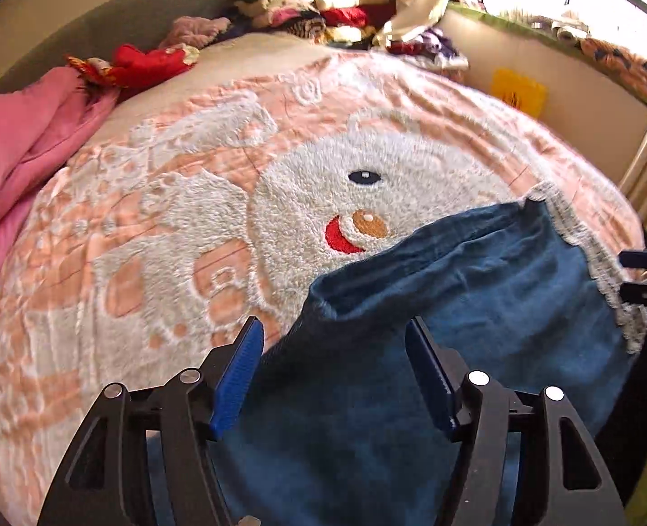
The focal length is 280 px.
**closer one? the point at (x=408, y=126) / the point at (x=484, y=190)**
the point at (x=484, y=190)

**So which is further, the point at (x=304, y=81) or the point at (x=342, y=349)?**
the point at (x=304, y=81)

**Tell which is farther away: the point at (x=194, y=148) or the point at (x=187, y=198).**
the point at (x=194, y=148)

**What's the distance from my viewpoint to the point at (x=486, y=325), in inches?**
5.9 in

**How far is the point at (x=484, y=190) away from the point at (x=304, y=81), in inches?**
14.9 in

**Can you measure the point at (x=187, y=198) to the point at (x=486, y=325), in inches?**
10.7 in

